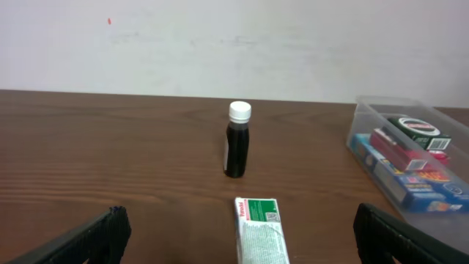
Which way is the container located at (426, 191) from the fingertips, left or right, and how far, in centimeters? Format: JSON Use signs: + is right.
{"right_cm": 24.9}

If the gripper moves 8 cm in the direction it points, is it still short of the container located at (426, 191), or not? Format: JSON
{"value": true}

